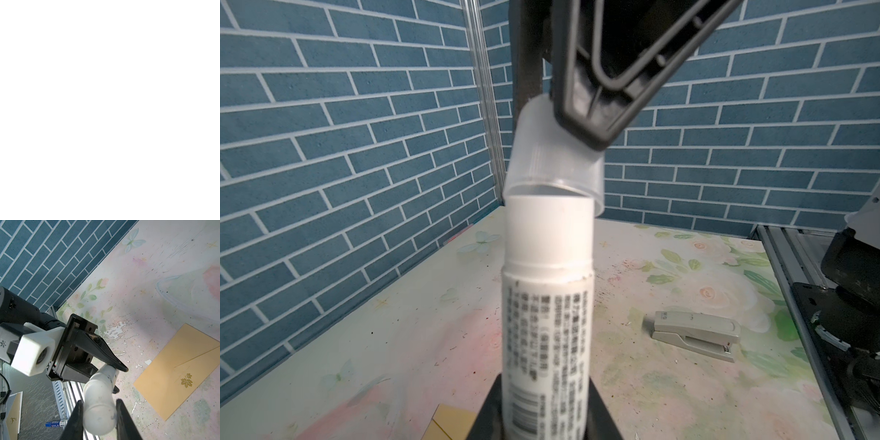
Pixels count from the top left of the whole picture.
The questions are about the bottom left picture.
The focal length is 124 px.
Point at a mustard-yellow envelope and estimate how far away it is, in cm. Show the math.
Position in the image: (185, 370)
Edges: (147, 401), (209, 336)
Size in pixels = √((209 - 147)² + (401 - 336)²) = 90 px
Real size ≈ 22.3 cm
Distance from the camera = focal length · real size / size in pixels = 124 · 22.3 / 90 = 30.7 cm
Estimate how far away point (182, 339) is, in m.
0.338
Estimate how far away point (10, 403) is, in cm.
66.9
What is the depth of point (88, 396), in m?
0.093
